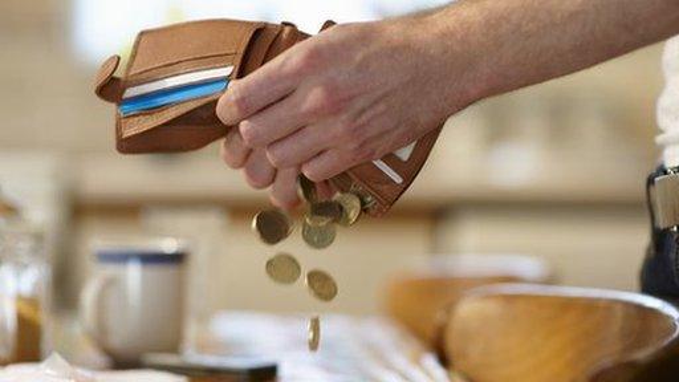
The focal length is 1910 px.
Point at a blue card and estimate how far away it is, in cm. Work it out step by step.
Location: (171, 97)
Opposite edges: (118, 109), (227, 84)
Apparent size = √((227 − 118)² + (109 − 84)²) = 112 px
Real size ≈ 7.0 cm
Distance = focal length × real size / apparent size = 1910 × 7.0 / 112 = 119.4 cm
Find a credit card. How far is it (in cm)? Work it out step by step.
Location: (179, 81)
Opposite edges: (122, 93), (232, 69)
Apparent size = √((232 − 122)² + (93 − 69)²) = 113 px
Real size ≈ 7.1 cm
Distance = focal length × real size / apparent size = 1910 × 7.1 / 113 = 120.0 cm
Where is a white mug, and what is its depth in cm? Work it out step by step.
Location: (135, 299)
Opposite edges: (116, 362), (155, 240)
Apparent size = √((155 − 116)² + (362 − 240)²) = 128 px
Real size ≈ 10.2 cm
Distance = focal length × real size / apparent size = 1910 × 10.2 / 128 = 152.2 cm
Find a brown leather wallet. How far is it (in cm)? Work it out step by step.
Location: (200, 110)
Opposite edges: (110, 57), (418, 169)
Apparent size = √((418 − 110)² + (169 − 57)²) = 328 px
Real size ≈ 20.7 cm
Distance = focal length × real size / apparent size = 1910 × 20.7 / 328 = 120.5 cm
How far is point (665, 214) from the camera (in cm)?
117.1
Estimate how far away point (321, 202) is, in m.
1.240
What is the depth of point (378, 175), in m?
1.213
